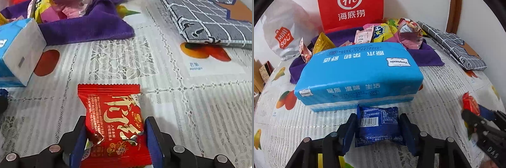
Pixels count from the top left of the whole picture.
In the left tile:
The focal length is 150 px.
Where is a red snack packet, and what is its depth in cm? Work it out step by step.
Location: (114, 126)
Endpoints: (86, 128), (144, 126)
Size in pixels = √((144 − 86)² + (128 − 126)²) = 58 px
Physical size ≈ 4.1 cm
Distance = focal length × physical size ÷ size in pixels = 150 × 4.1 ÷ 58 = 10.6 cm
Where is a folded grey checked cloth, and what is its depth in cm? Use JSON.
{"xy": [211, 13], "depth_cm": 22.1}
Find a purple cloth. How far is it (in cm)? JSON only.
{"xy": [87, 25], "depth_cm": 19.6}
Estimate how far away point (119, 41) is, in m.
0.206
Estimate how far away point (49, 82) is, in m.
0.167
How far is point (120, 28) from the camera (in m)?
0.210
